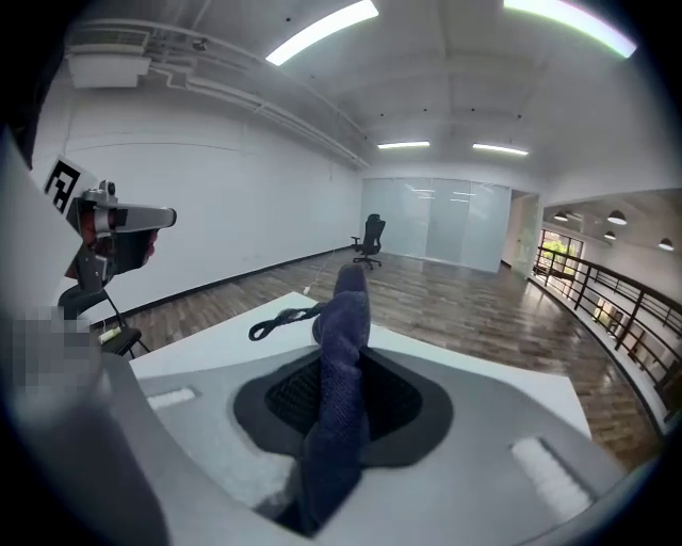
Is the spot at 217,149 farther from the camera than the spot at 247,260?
Nope.
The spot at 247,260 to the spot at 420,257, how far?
4.01 m.
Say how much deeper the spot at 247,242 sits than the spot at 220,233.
0.40 m.
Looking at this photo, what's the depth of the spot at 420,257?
4.10 m.
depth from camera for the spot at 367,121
2.87 m.
